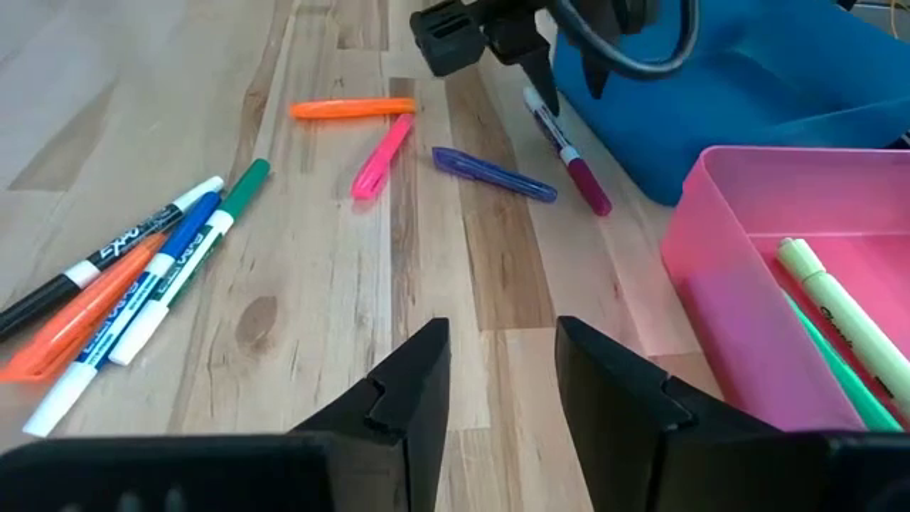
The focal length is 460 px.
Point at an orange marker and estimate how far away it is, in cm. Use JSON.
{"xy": [43, 357], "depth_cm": 19.6}
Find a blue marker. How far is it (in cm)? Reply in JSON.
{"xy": [74, 381], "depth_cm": 19.1}
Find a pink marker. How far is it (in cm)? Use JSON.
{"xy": [371, 178], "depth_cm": 28.5}
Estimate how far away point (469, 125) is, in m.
0.34
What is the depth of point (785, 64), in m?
0.43
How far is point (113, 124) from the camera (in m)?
0.30
